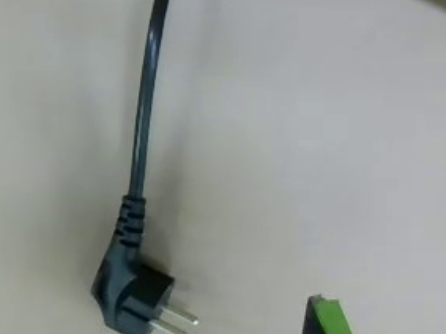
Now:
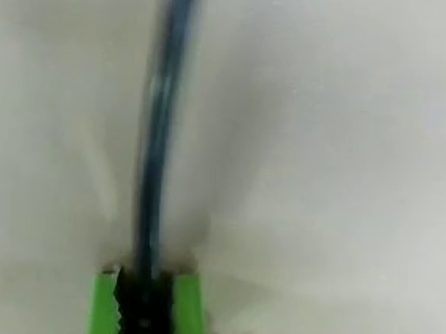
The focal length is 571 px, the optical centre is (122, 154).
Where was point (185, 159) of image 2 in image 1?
[164, 121]
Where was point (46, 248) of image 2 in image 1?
[88, 172]
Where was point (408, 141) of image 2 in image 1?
[286, 111]
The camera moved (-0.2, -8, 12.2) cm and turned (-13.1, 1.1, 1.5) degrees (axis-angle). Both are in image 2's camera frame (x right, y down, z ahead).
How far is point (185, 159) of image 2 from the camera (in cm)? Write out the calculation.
Same point in image 1: (164, 121)
Lens distortion: small
Corrected for the turn = (164, 121) rotated by (13.1, -1.1, -1.5) degrees = (152, -15)
Parallax in y = -15 - 159 = -174 px
Pixels from centre = -15 - 154 = -169 px
Depth = (focal length · move down - pixels from centre · move ahead) / parallax = (571 · (-8) - (-169) · 12.2) / (-174) = (-4568 - (-2061.8)) / (-174) = -2506.2 / (-174) = 14.4 cm
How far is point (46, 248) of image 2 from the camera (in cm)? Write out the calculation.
Same point in image 1: (88, 172)
Lens distortion: small
Corrected for the turn = (88, 172) rotated by (13.1, -1.1, -1.5) degrees = (75, 41)
Parallax in y = 41 - 248 = -207 px
Pixels from centre = 41 - 154 = -113 px
Depth = (focal length · move down - pixels from centre · move ahead) / parallax = (571 · (-8) - (-113) · 12.2) / (-207) = (-4568 - (-1378.6)) / (-207) = -3189.4 / (-207) = 15.4 cm
